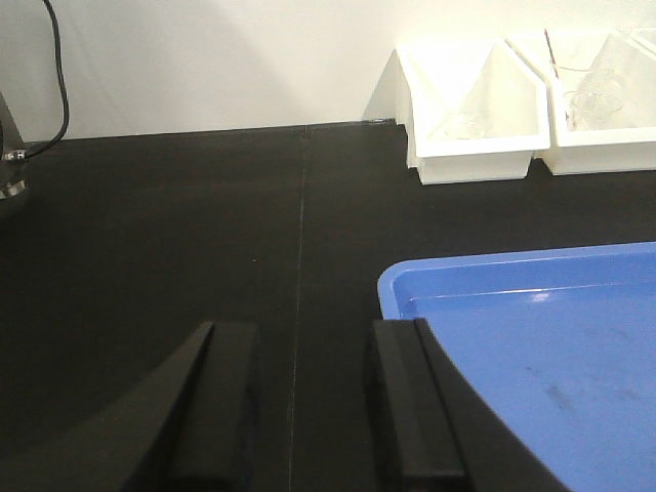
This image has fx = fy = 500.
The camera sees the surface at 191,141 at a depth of 0.797 metres.
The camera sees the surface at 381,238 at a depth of 0.562 metres.
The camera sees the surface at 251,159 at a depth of 0.739 metres.
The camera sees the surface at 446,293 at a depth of 0.479 metres.
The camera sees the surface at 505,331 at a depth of 0.438 metres.
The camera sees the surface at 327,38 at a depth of 0.742 metres.
